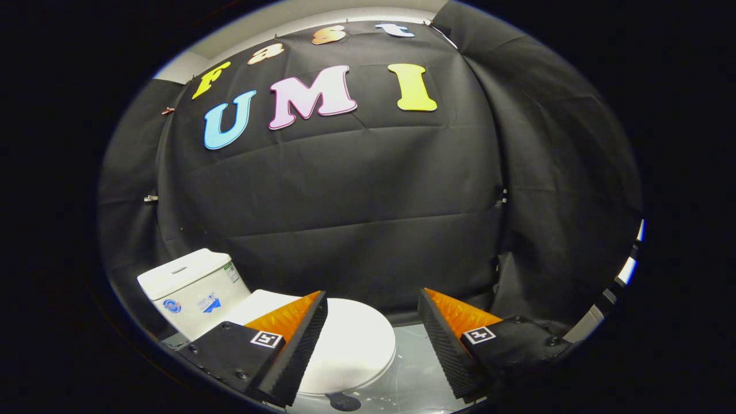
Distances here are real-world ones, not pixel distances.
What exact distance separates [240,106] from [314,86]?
0.390 metres

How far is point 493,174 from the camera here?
2.252 feet

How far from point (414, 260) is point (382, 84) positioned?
865 mm

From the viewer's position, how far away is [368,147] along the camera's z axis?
65.9 cm

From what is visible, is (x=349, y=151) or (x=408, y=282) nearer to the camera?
(x=349, y=151)

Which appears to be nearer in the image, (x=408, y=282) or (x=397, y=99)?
(x=397, y=99)

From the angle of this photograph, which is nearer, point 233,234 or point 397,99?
point 397,99

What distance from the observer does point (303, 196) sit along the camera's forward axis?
0.680 m

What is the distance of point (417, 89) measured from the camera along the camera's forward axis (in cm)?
61.6

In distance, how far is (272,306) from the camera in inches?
16.11

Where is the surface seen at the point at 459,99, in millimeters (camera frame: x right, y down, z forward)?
(387, -593, 623)

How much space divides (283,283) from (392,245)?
1.736 ft

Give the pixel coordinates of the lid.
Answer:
(353, 345)

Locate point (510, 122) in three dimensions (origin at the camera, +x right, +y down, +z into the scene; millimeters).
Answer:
(586, -451, 542)

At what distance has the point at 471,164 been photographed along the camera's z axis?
0.678m

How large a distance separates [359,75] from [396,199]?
651 mm

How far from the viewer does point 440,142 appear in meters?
0.662

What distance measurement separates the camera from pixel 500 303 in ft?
2.223
